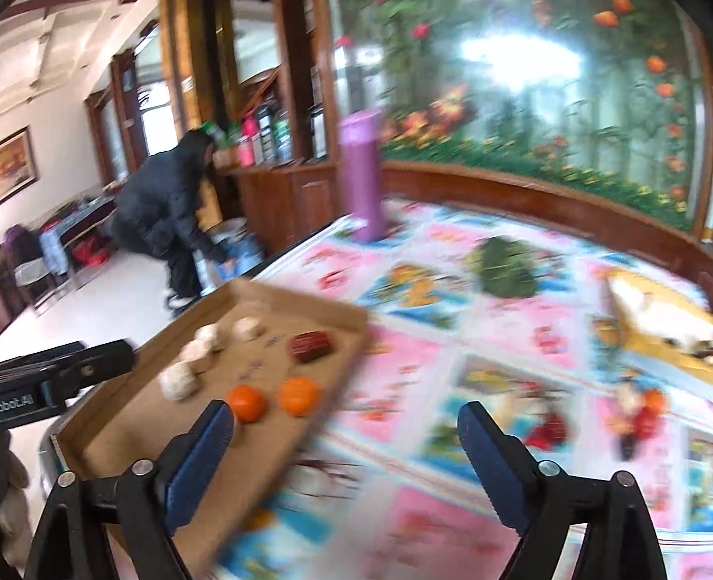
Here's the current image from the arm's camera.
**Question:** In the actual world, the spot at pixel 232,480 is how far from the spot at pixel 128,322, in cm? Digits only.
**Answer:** 208.3

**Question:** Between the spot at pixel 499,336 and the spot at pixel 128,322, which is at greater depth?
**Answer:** spot at pixel 128,322

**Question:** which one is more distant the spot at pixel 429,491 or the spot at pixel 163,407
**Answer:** spot at pixel 163,407

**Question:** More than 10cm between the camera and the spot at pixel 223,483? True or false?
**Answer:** True

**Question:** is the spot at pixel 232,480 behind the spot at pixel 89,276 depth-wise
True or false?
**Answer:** False

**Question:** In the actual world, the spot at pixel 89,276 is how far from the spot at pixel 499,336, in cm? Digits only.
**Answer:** 382.3

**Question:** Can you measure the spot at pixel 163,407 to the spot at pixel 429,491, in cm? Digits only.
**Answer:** 24.9

